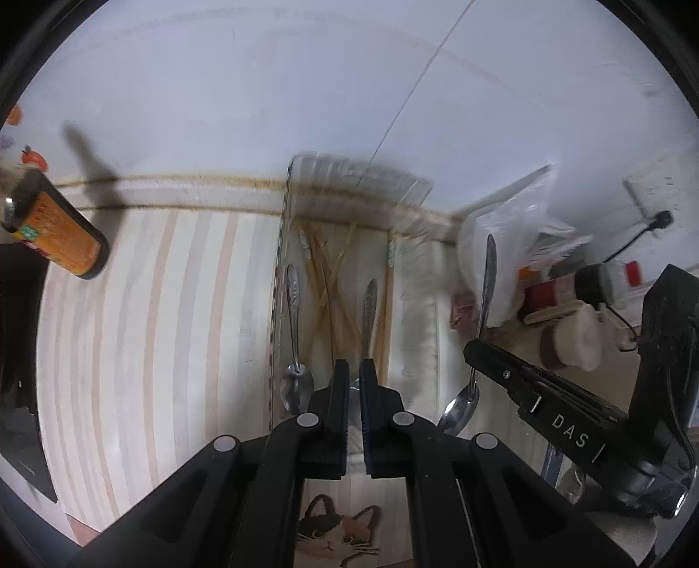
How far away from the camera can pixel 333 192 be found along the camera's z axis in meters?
0.28

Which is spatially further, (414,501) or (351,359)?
(351,359)

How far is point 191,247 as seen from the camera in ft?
0.88

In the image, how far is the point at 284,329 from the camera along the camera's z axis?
0.929 feet

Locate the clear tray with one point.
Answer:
[280, 280]

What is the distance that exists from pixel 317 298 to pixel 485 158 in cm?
23.1

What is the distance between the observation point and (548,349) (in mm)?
233

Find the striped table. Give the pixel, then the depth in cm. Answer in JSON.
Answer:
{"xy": [153, 328], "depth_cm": 23.8}

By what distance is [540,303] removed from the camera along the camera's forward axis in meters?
0.30

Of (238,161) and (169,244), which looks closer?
(238,161)

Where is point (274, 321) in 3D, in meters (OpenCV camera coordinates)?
(-0.085, 0.027, 0.282)

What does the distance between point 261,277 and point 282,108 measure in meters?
0.18

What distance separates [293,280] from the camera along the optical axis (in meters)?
0.30

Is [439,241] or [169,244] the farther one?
[439,241]

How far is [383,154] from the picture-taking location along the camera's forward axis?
0.22 metres

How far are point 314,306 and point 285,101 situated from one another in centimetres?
21.1

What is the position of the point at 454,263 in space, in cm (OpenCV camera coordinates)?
(14.6, -4.8, 36.6)

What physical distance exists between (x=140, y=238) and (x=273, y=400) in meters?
0.26

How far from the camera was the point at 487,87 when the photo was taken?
12.9 centimetres

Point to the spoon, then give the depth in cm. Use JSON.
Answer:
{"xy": [369, 313], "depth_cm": 31.4}
